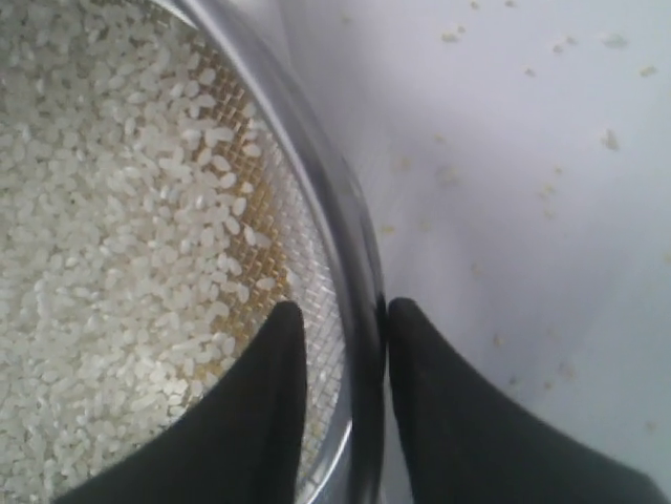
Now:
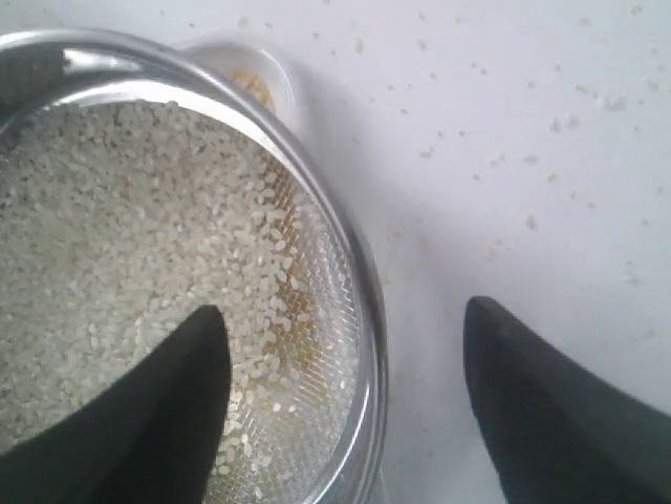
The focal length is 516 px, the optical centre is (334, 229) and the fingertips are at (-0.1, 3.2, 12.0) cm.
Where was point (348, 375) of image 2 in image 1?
[331, 364]
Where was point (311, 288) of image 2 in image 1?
[276, 242]
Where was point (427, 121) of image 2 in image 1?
out of view
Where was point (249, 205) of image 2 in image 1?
[177, 120]
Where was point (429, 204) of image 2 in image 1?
[454, 115]
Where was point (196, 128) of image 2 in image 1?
[91, 2]
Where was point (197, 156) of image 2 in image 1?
[97, 46]
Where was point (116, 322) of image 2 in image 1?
[9, 286]
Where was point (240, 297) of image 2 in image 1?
[174, 255]
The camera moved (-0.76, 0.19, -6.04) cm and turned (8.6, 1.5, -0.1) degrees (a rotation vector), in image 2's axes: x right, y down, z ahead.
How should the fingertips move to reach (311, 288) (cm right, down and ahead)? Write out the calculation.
Same point in image 1: (276, 242)
Lens distortion: small
Without the rotation = (276, 242) rotated by (-8.6, -1.5, 0.1) degrees = (261, 320)
Shift in x = 261 − 311 = -50 px
Pixels from centre = 261 − 334 = -73 px
Depth = (focal length × move right − pixels from centre × move ahead) ÷ shift = (516 × (-0.76) − (-73) × (-6.04)) ÷ (-50) = (-392.16 − 440.92) ÷ (-50) = -833.08 ÷ (-50) = 16.7 cm
Right of the camera = (x − centre x) × depth ÷ focal length = (311 − 334) × 16.7 ÷ 516 = -0.7 cm
Down from the camera = (y − centre y) × depth ÷ focal length = (288 − 229) × 16.7 ÷ 516 = 1.9 cm
Offset = (right, down, depth) − fingertips = (-0.7, 1.9, 16.7) − (-0.1, 3.2, 12.0) = (-0.6, -1.3, 4.7) cm
Is that point where the fingertips would close? no
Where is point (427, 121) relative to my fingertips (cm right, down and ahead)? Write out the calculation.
Same point in image 1: out of view, so can't triangulate
Depth ≈ 19.2 cm
Right of the camera = (x − centre x) × depth ÷ focal length = (427 − 334) × 19.2 ÷ 516 = 3.5 cm
Down from the camera = (y − centre y) × depth ÷ focal length = (121 − 229) × 19.2 ÷ 516 = -4.0 cm
Offset = (right, down, depth) − fingertips = (3.5, -4.0, 19.2) − (-0.1, 3.2, 12.0) = (3.6, -7.2, 7.2) cm
Is that point where the fingertips would close? no
